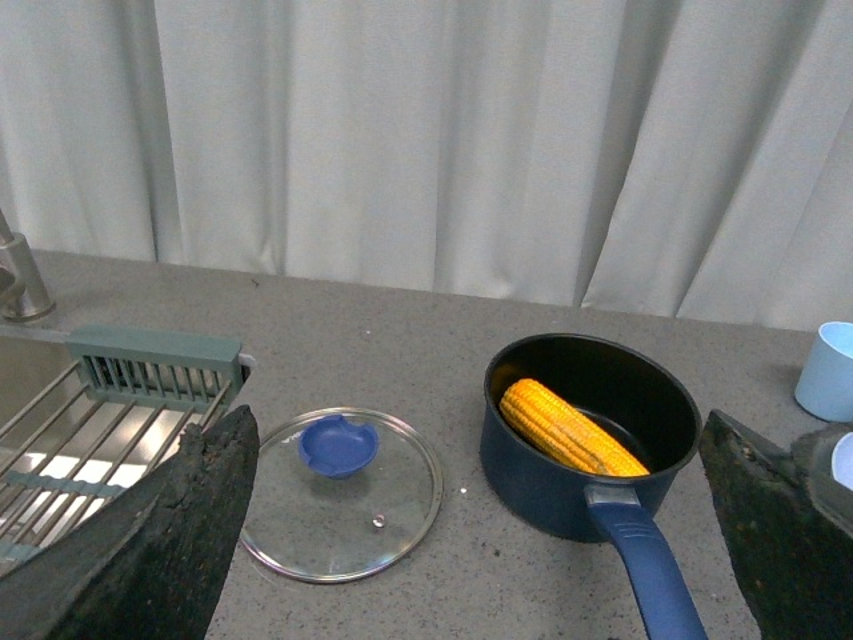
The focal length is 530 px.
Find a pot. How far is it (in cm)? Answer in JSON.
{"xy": [627, 392], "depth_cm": 49.3}
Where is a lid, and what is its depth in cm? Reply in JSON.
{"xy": [327, 499], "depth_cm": 42.7}
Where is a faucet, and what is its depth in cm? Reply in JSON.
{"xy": [24, 300], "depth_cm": 61.5}
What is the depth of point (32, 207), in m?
0.724
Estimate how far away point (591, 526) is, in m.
0.388
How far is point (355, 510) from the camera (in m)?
0.420
